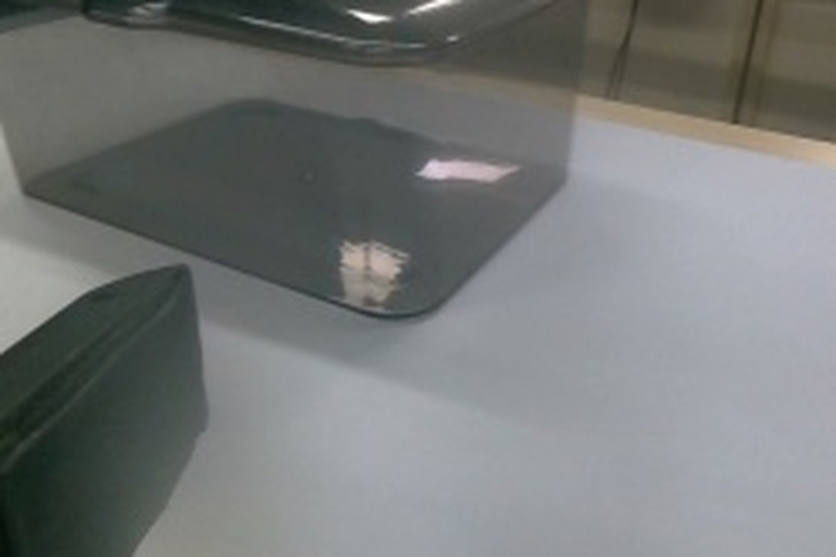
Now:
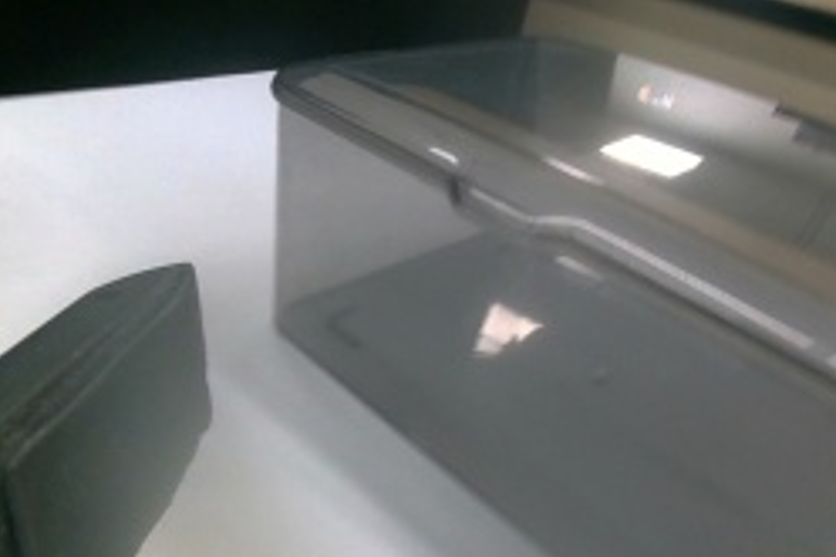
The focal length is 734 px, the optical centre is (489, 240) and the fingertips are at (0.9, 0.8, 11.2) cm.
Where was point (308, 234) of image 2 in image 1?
[32, 118]
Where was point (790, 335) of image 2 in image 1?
[330, 37]
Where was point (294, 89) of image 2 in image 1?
out of view
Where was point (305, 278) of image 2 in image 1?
[46, 155]
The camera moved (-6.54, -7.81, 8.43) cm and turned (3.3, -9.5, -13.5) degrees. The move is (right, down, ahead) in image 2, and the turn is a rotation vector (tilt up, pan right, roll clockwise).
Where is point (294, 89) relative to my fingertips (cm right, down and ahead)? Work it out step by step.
Match in image 1: out of view, so can't triangulate
Estimated depth ≈ 24.2 cm
Right of the camera = (x - centre x) · depth / focal length = (294 - 489) · 24.2 / 734 = -6.4 cm
Down from the camera = (y - centre y) · depth / focal length = (89 - 240) · 24.2 / 734 = -5.0 cm
From the fingertips = (right, down, depth) - fingertips = (-6.4, -5.0, 24.2) - (0.9, 0.8, 11.2) = (-7.3, -5.8, 13.0) cm
Would the fingertips close on that exact spot? no
